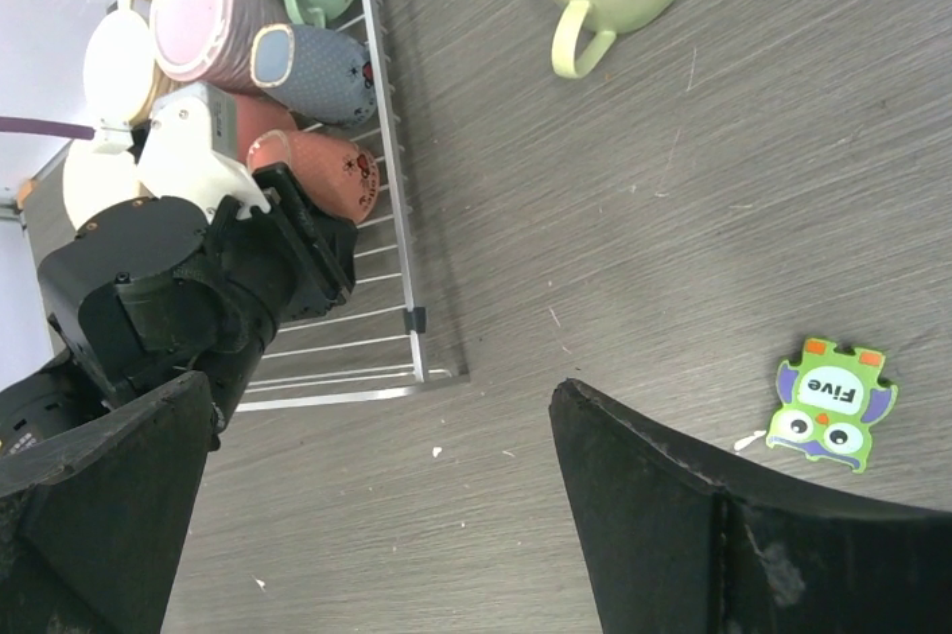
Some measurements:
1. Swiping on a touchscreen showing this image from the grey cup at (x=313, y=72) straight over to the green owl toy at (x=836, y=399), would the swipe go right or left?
Right.
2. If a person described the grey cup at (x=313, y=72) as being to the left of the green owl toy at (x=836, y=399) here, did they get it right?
Yes.
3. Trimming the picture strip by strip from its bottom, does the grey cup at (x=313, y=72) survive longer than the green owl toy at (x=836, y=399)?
Yes.
